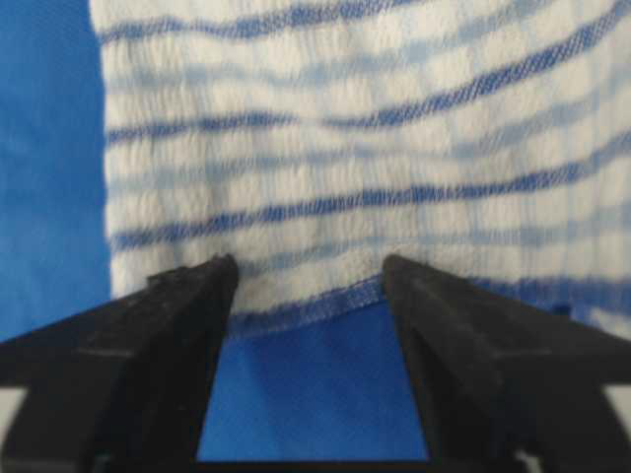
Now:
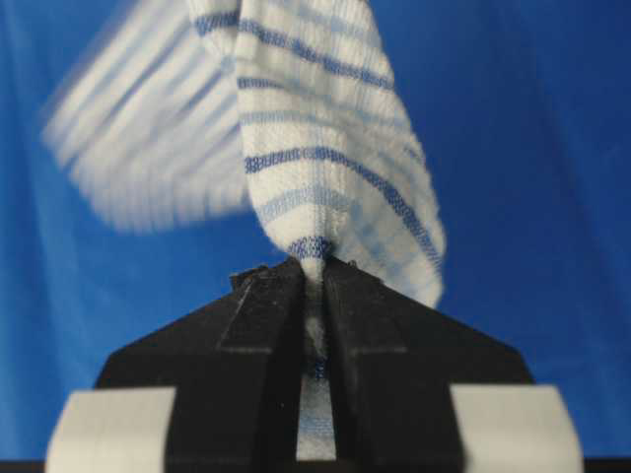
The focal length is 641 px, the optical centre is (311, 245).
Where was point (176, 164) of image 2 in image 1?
out of view
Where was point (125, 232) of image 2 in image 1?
out of view
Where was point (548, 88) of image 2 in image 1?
out of view
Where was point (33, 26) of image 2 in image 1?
out of view
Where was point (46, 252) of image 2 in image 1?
out of view
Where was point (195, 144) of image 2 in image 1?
out of view
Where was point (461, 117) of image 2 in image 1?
out of view
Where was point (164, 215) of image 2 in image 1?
out of view
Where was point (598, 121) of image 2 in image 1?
out of view
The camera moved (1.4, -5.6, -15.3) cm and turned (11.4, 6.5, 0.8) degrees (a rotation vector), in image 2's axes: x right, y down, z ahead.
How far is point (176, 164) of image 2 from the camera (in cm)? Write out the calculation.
Same point in image 1: out of view, so can't triangulate
Depth by eye ≈ 34.6 cm
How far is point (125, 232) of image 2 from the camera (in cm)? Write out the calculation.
Same point in image 1: out of view, so can't triangulate
Depth by eye ≈ 33.9 cm
